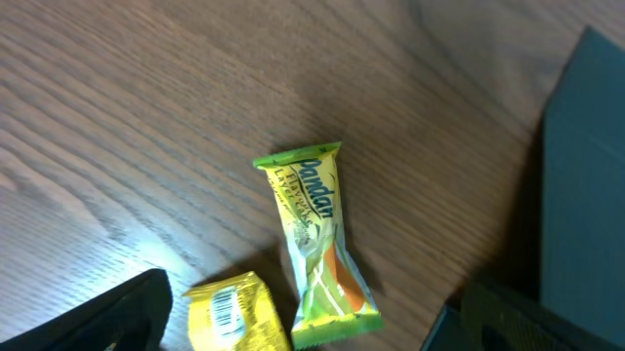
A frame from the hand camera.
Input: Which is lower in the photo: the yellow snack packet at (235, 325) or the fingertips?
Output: the yellow snack packet at (235, 325)
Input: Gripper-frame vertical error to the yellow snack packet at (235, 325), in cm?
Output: 8.0 down
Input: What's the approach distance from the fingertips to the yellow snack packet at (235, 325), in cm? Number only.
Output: 5.0
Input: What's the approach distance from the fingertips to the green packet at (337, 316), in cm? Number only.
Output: 6.1
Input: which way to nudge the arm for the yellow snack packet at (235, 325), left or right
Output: left
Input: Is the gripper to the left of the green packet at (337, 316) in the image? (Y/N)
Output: Y
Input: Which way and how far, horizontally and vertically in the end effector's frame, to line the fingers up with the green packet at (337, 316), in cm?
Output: 1.4 right; 8.5 down
